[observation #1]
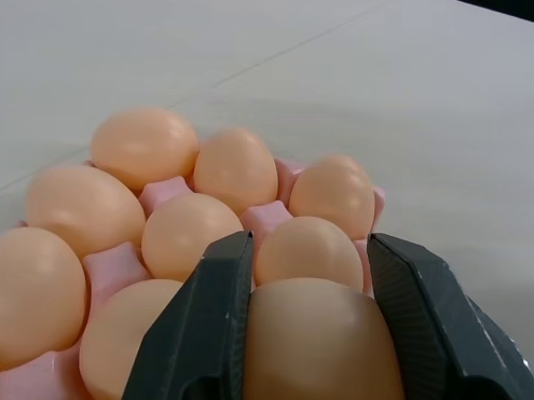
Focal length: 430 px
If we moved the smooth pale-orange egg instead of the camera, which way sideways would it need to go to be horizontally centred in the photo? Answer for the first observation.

right

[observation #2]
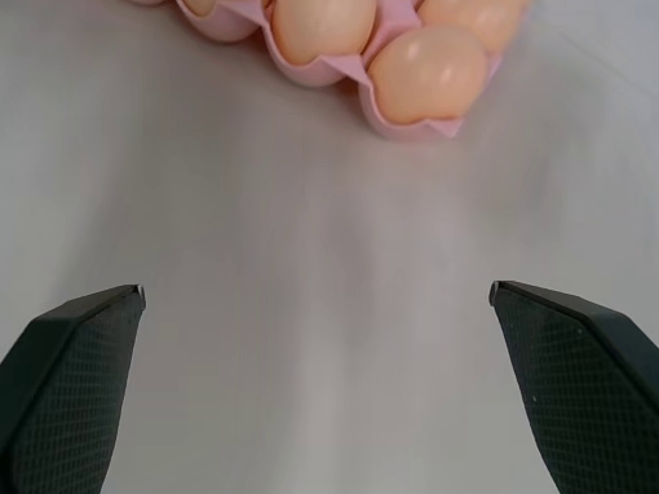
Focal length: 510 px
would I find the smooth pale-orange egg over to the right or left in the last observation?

right

